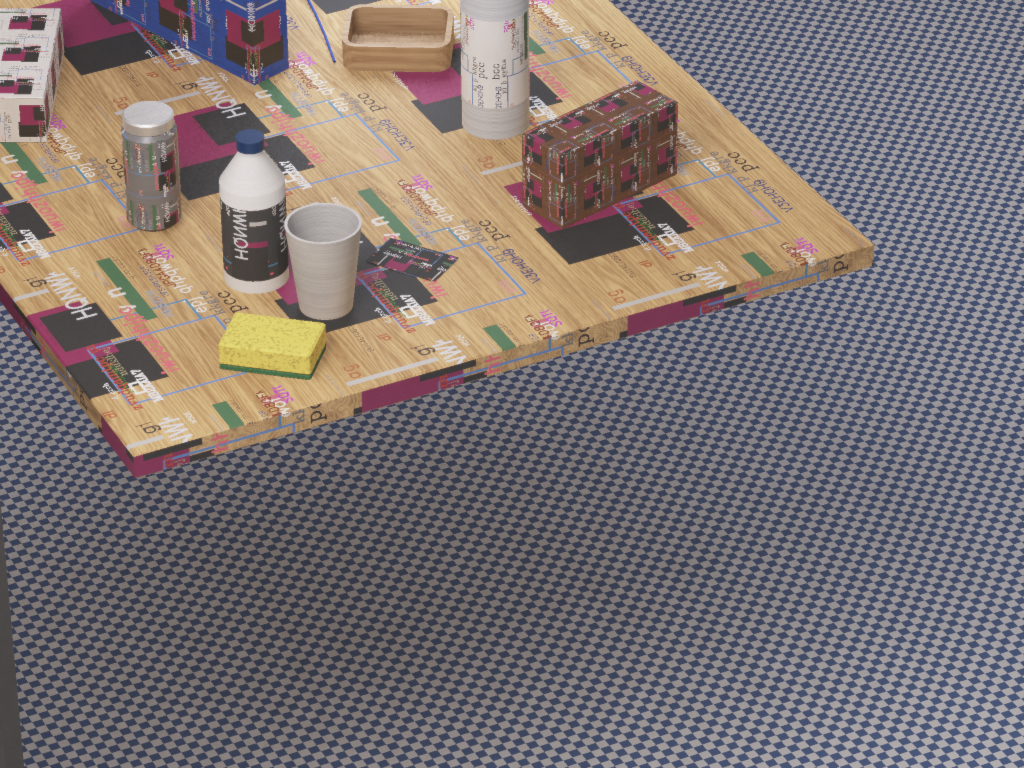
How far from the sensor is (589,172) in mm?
4782

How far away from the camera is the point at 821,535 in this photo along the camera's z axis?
224.67 inches

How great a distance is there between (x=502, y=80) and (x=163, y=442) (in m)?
0.686

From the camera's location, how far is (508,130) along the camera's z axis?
16.228ft

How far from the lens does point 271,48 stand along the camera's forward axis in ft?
16.564

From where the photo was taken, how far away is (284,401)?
452.1 cm

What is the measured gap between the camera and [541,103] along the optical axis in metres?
5.015

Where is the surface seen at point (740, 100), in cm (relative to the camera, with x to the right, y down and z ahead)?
(34.1, -42.3, 662.7)

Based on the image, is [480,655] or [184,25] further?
[480,655]

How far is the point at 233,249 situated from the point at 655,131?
49.5 centimetres

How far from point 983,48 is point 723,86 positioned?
41.5 centimetres

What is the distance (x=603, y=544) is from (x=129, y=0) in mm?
1012

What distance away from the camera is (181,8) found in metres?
5.094

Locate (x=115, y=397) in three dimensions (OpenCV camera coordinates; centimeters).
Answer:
(-40.5, 1.4, 452.9)

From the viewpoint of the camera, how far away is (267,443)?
19.322ft

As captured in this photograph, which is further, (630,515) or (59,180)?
(630,515)

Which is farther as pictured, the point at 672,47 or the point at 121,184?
the point at 672,47
